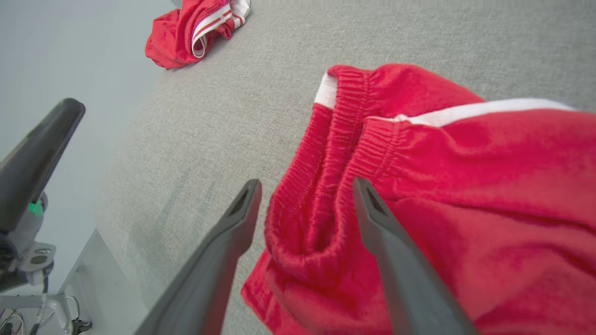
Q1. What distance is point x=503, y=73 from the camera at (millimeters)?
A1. approximately 140 millimeters

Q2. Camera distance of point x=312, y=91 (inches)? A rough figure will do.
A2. approximately 8 inches

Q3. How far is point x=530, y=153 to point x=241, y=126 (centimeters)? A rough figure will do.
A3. approximately 21 centimeters

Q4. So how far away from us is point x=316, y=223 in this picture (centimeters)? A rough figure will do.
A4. approximately 12 centimeters

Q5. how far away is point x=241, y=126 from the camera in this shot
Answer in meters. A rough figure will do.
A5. approximately 0.23 meters

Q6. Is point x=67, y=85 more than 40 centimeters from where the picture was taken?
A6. yes

